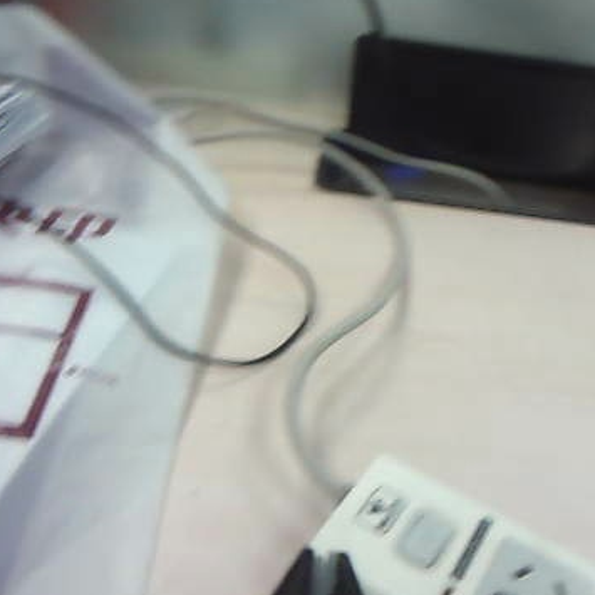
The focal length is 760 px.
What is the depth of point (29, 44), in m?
0.48
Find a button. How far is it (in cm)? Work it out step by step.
Pixel: (426, 538)
Edge pixels: (407, 529), (443, 550)
Apparent span = √((443 − 407)² + (550 − 529)²) = 42 px
Physical span ≈ 1.4 cm
Distance from the camera = focal length × physical span / apparent span = 760 × 1.4 / 42 = 25.3 cm
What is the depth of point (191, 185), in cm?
44.7
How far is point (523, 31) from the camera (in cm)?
63.5
